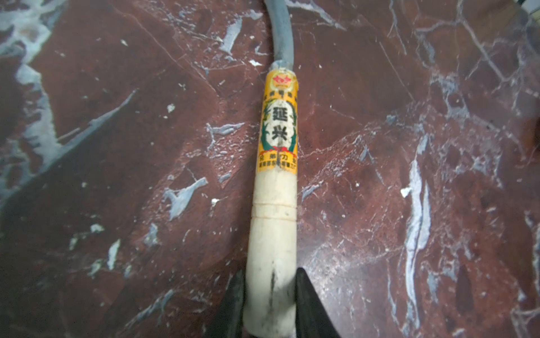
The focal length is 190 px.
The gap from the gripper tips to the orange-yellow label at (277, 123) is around 7.5cm.
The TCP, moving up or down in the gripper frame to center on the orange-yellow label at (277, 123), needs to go 6.2cm up.
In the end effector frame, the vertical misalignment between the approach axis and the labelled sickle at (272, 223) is 2.7cm up.
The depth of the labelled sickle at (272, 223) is 8.9cm.
